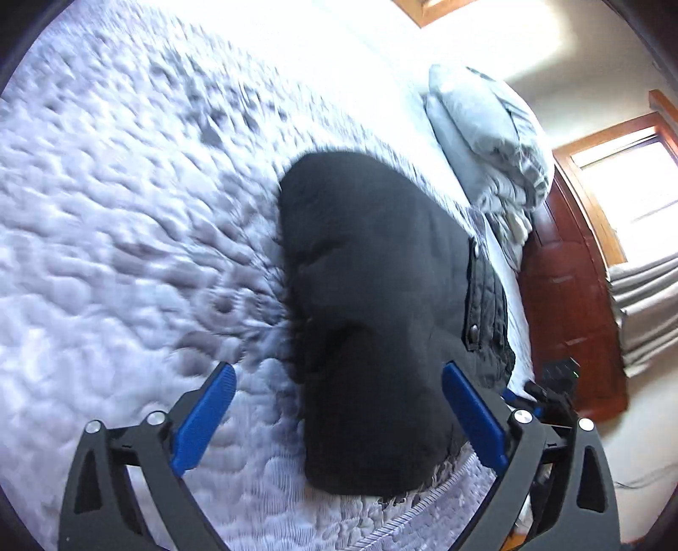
distance from camera to point 423,129 = 77.4 cm.
direct distance point 303,463–point 144,436 = 9.9 cm.
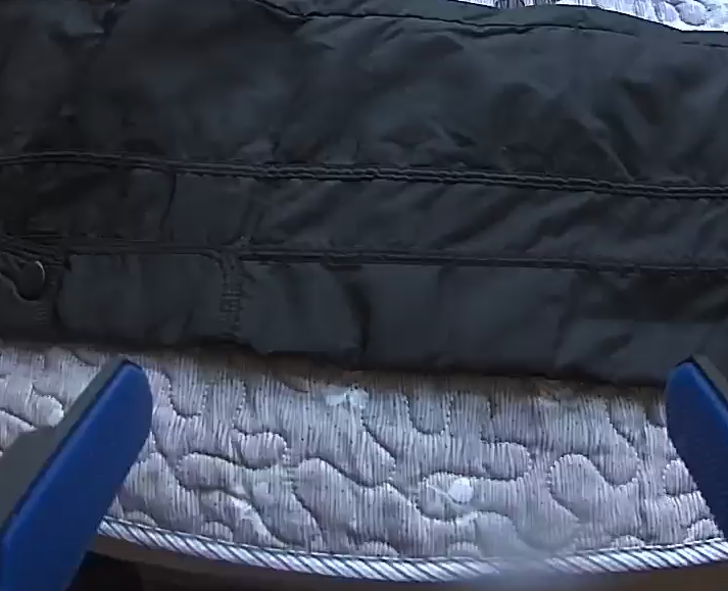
distance from camera to point 250,22 = 31.1 cm.
direct distance point 657,198–point 654,394 = 9.0 cm.
